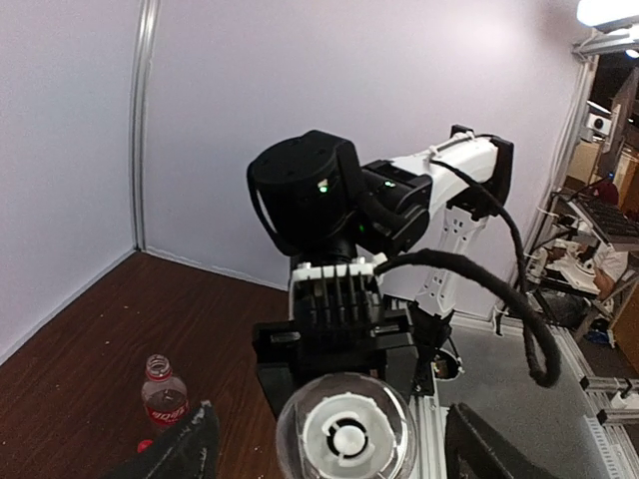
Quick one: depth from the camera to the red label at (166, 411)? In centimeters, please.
about 35.0cm
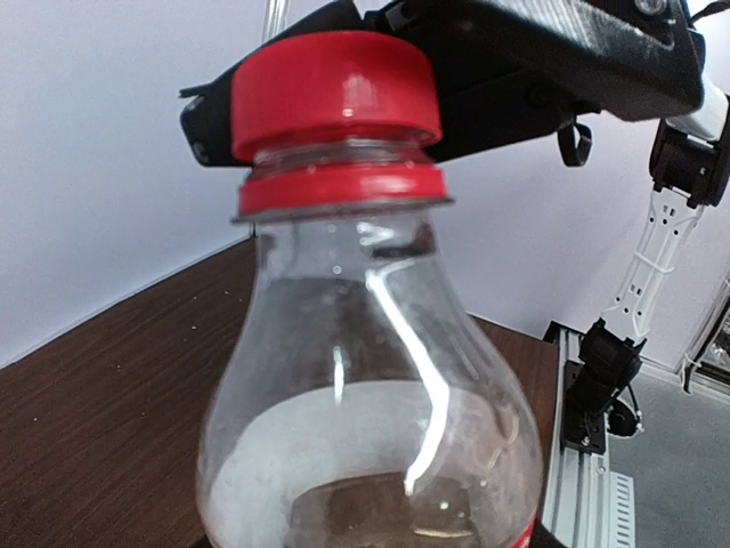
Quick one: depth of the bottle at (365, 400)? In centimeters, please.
about 5.3cm
